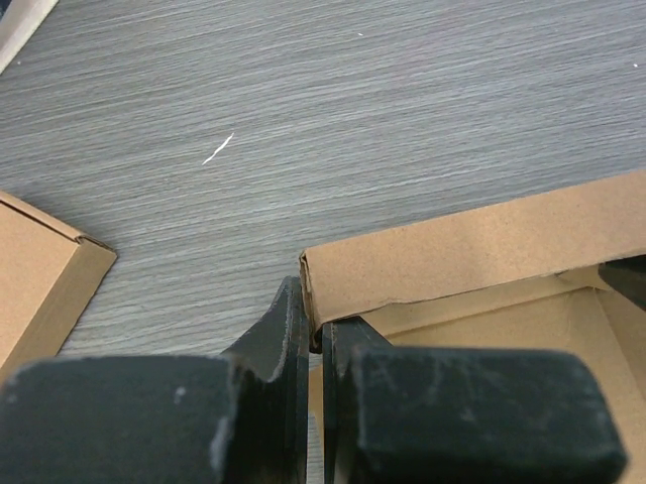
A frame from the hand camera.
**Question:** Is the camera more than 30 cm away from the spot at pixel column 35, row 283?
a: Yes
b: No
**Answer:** b

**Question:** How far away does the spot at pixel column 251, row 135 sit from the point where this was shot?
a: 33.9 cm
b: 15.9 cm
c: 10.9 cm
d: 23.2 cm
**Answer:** d

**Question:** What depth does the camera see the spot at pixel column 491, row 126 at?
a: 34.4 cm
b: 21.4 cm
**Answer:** b

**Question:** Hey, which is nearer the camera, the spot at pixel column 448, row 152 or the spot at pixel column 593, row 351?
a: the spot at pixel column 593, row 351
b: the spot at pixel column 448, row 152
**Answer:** a

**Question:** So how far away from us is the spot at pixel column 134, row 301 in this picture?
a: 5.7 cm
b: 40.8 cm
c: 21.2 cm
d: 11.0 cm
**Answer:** c

